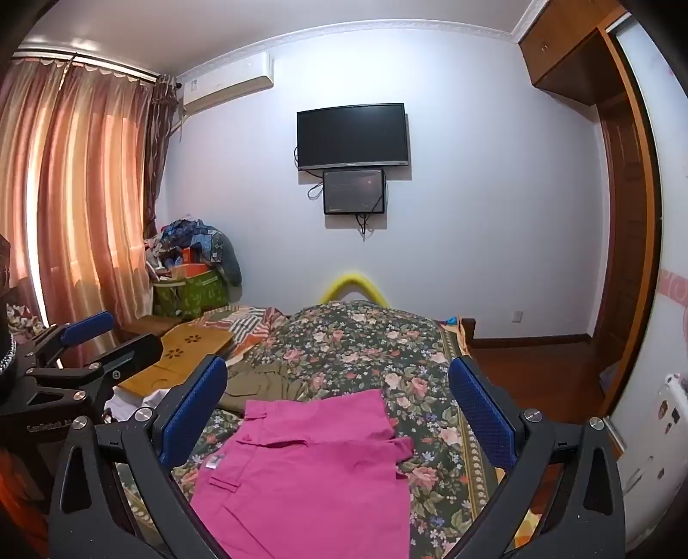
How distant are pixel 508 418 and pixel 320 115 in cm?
187.1

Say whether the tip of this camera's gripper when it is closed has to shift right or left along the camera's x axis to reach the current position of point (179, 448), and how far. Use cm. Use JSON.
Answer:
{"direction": "left", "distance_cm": 5.6}

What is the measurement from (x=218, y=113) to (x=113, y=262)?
143.9cm

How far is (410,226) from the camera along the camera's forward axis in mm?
1667

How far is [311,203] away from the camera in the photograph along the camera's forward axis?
5.785 feet

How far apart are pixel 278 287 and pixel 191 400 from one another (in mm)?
1924

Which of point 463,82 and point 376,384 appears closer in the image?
point 376,384

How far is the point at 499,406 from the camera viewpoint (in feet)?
0.251

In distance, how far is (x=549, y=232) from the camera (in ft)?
4.718

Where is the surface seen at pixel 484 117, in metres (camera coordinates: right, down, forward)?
(1.018, -1.150, 1.342)

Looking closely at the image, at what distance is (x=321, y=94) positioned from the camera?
60.17 inches

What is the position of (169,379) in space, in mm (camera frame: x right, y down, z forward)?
(-564, 319, 730)

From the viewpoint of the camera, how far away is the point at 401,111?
1405 mm

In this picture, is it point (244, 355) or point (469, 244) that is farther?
point (469, 244)

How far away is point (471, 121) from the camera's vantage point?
1.375 metres

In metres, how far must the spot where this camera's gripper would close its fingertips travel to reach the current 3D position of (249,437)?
0.399

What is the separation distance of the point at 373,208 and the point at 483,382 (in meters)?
1.614

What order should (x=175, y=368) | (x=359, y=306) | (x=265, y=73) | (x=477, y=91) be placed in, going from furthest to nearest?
(x=265, y=73), (x=477, y=91), (x=359, y=306), (x=175, y=368)

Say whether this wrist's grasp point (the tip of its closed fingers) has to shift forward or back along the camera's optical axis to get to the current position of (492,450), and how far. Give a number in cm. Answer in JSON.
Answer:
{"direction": "back", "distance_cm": 5.9}

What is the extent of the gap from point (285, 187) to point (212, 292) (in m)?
0.934

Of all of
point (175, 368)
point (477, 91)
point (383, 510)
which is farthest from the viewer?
point (477, 91)

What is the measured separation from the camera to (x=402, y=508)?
0.858 ft

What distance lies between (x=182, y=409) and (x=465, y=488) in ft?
1.586

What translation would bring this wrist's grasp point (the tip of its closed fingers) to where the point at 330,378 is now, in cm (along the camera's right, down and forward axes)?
(-1.7, 20.0, 51.7)

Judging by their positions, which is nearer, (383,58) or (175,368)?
(175,368)

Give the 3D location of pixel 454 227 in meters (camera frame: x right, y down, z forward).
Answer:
(0.776, -0.382, 1.602)

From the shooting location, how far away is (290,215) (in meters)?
1.814
